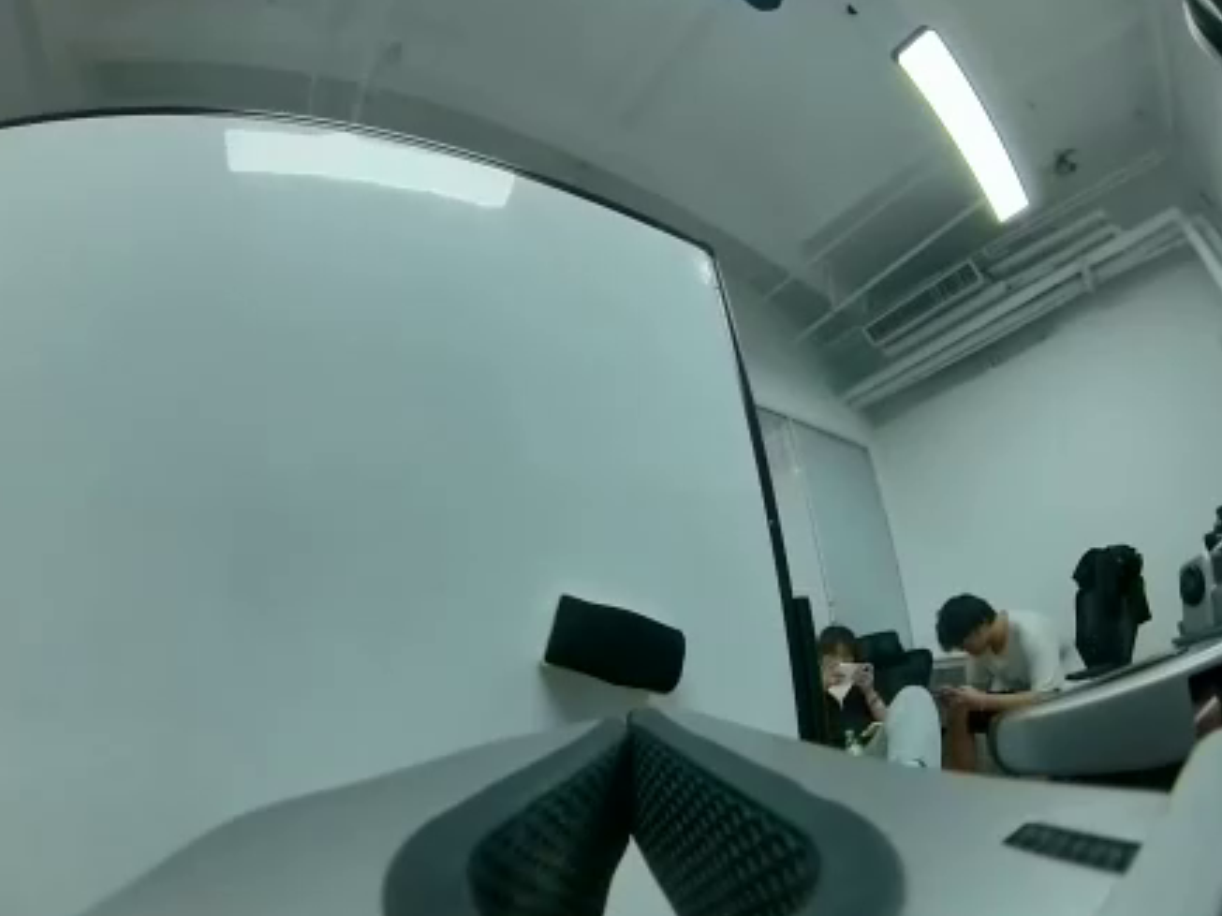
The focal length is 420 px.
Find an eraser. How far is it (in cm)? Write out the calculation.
Position in the image: (611, 644)
Edge pixels: (608, 680), (627, 607)
Size in pixels = √((627 - 608)² + (680 - 607)²) = 75 px
True size ≈ 5.6 cm
Depth = focal length · true size / size in pixels = 420 · 5.6 / 75 = 31.4 cm
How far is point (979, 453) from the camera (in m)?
2.543
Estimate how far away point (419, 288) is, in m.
0.352
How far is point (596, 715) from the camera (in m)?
0.309
